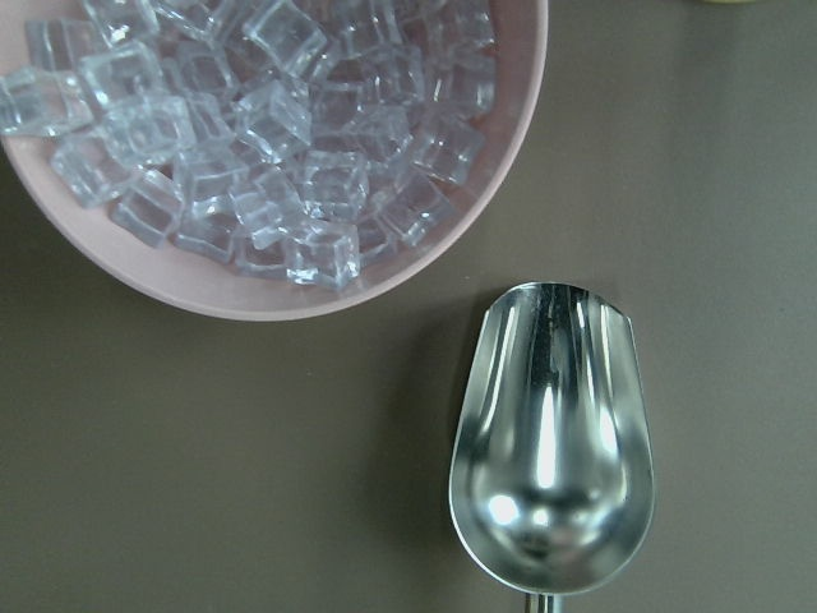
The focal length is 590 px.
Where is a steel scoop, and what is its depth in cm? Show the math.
Location: (552, 492)
Edges: (455, 448), (650, 448)
Apparent size = 650 - 455 = 195 px
Actual size ≈ 9.5 cm
Depth = focal length * actual size / apparent size = 590 * 9.5 / 195 = 28.7 cm
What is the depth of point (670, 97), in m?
0.29
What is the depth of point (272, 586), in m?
0.34
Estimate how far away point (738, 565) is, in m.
0.32
